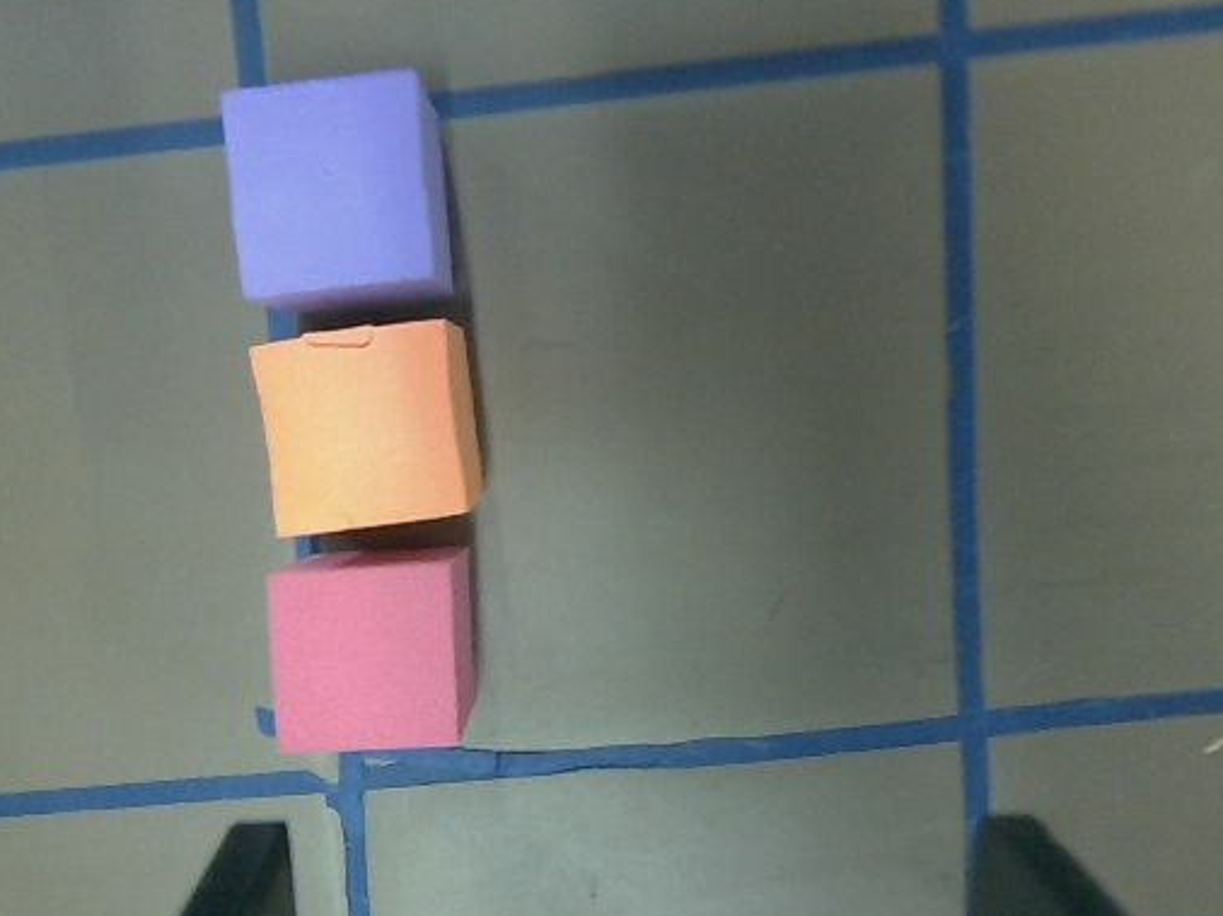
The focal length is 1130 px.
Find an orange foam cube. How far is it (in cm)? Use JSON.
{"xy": [363, 426], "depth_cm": 34.8}
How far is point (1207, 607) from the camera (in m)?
0.411
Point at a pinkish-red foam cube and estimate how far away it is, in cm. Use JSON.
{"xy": [373, 644], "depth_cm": 36.0}
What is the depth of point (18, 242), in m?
0.402
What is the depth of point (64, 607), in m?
0.423
